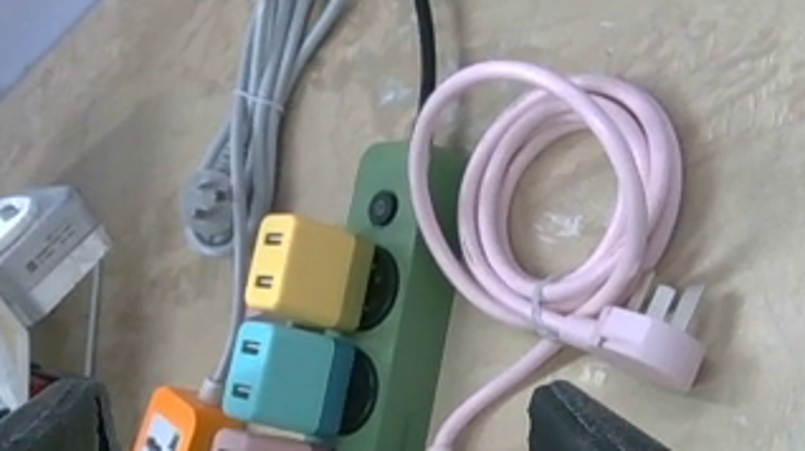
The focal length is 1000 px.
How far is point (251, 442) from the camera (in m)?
0.391
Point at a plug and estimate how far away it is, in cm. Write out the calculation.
Pixel: (649, 343)
Endpoints: (596, 338), (694, 338)
Apparent size = 694 - 596 = 98 px
Actual size ≈ 3.1 cm
Depth = focal length · actual size / apparent size = 1000 · 3.1 / 98 = 31.6 cm
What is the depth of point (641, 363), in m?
0.319
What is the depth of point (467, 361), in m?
0.416
